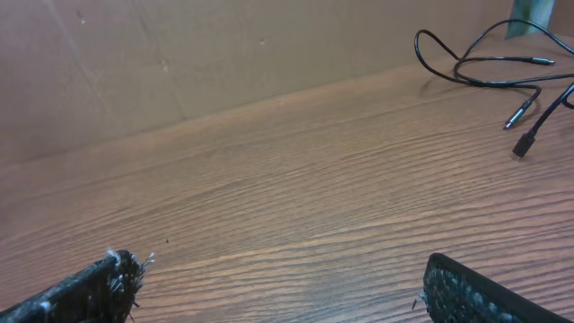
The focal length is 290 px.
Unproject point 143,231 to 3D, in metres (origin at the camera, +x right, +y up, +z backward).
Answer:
(-0.172, -0.086, -0.353)

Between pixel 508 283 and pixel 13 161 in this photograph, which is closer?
pixel 508 283

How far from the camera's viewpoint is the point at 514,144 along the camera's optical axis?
1.076 ft

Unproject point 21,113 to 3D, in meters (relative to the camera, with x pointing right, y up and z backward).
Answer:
(-0.527, 0.094, -0.577)

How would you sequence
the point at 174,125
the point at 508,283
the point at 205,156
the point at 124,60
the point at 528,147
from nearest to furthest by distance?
the point at 508,283 → the point at 528,147 → the point at 205,156 → the point at 124,60 → the point at 174,125

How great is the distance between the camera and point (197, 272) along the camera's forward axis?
284 mm

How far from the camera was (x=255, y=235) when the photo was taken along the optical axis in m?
0.306

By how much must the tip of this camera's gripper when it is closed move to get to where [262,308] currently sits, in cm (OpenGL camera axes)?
(-1.8, -8.8, -14.5)

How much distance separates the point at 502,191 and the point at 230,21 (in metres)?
0.477

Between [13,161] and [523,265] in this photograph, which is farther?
[13,161]

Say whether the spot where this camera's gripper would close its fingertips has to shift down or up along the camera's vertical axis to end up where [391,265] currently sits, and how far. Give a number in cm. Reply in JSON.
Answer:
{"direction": "down", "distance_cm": 5.4}

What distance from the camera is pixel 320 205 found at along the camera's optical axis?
322 mm

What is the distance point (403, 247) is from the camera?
10.10 inches

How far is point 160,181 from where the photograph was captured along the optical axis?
436 millimetres

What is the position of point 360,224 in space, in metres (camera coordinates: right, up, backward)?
(0.075, -0.064, -0.288)

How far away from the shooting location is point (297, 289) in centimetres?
24.7

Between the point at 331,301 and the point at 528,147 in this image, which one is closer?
the point at 331,301

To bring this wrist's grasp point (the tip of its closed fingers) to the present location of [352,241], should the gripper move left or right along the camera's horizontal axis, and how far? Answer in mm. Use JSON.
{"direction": "right", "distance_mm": 65}

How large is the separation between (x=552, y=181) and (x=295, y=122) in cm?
33.3

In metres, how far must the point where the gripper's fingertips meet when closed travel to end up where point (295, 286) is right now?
0.171

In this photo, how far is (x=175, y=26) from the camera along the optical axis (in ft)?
1.687

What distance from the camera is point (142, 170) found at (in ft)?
1.563

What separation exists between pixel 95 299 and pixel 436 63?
633 mm

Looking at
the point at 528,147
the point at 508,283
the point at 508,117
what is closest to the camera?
the point at 508,283

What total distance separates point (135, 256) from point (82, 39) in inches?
16.63

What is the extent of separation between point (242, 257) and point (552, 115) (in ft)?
1.339

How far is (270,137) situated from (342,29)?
254 mm
